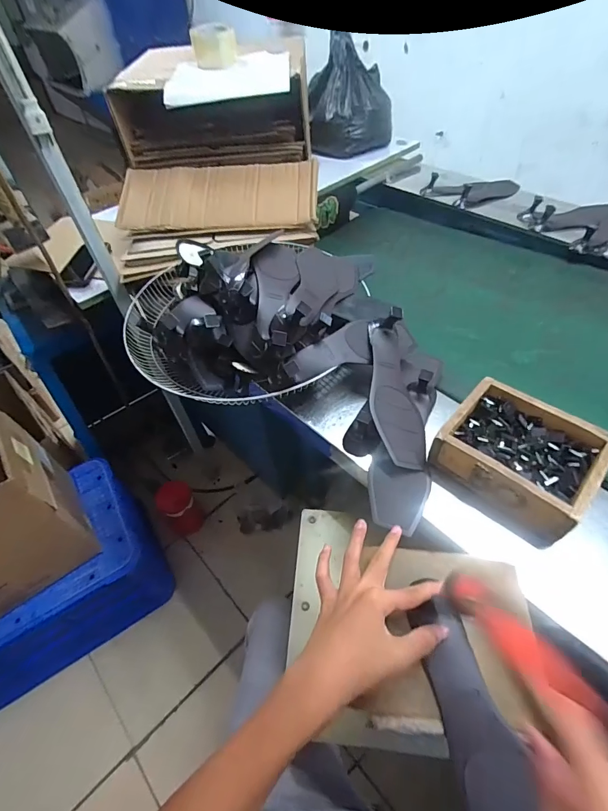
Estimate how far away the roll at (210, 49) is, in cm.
93.0
